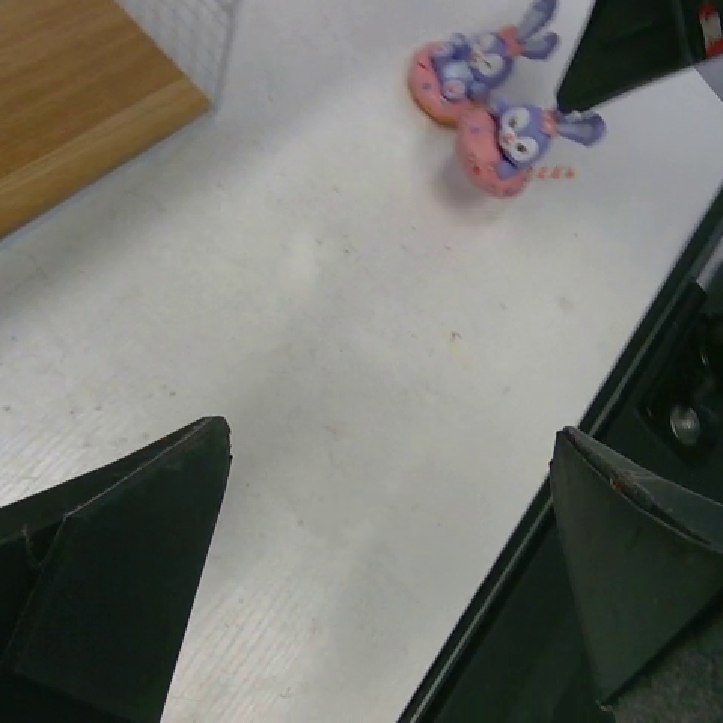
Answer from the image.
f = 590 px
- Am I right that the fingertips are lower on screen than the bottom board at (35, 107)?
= Yes.
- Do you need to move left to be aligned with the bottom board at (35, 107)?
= Yes.
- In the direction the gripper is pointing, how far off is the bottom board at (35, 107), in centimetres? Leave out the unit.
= 19.7
